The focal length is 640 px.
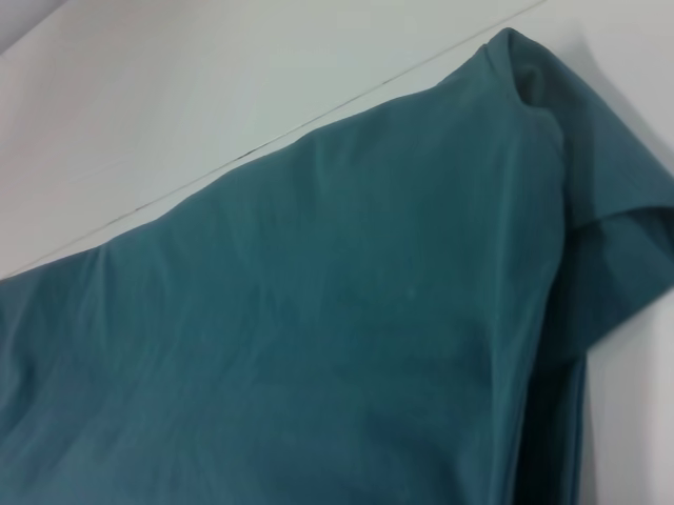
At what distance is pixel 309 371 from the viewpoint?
0.29 m

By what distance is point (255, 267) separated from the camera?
35.0 centimetres

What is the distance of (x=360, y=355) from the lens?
280mm

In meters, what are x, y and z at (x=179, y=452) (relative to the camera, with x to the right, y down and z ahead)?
(-0.081, 0.098, 0.320)

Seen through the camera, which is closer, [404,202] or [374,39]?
[404,202]

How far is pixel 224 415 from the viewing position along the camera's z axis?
31.5 centimetres

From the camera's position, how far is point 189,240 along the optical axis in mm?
392

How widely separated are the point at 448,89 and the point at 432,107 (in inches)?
0.46

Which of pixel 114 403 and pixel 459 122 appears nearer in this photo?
pixel 459 122

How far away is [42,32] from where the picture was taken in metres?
1.02

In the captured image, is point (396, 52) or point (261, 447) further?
point (396, 52)

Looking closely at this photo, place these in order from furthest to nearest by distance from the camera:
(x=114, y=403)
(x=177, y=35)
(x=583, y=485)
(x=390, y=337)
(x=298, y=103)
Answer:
1. (x=177, y=35)
2. (x=298, y=103)
3. (x=114, y=403)
4. (x=390, y=337)
5. (x=583, y=485)

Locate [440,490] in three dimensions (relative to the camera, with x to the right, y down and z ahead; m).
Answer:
(0.035, 0.085, 0.231)

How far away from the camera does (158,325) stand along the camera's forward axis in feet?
1.24

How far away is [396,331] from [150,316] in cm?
17.9

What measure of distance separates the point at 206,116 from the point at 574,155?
0.33 m

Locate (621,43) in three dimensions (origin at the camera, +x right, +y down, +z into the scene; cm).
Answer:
(13.0, -9.9, 30.1)

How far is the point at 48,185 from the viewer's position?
644 millimetres

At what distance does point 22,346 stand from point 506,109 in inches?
14.52

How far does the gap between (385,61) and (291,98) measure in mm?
80

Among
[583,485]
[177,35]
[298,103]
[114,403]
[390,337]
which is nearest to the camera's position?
[583,485]

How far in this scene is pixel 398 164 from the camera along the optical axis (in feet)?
1.03

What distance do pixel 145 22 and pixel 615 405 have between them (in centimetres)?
68.4
